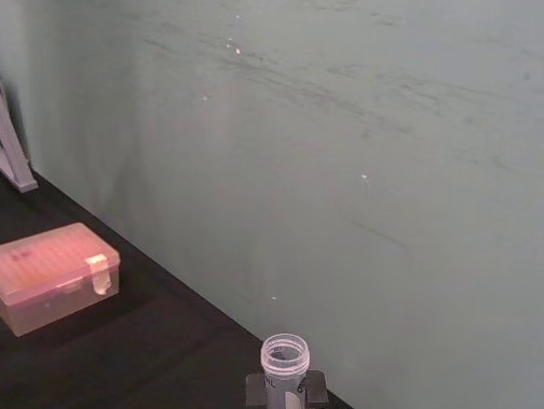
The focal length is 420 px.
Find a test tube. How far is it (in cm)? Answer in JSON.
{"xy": [281, 344], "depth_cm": 15.5}
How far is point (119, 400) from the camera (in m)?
0.372
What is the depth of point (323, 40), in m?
0.659
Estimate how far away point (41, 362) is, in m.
0.390
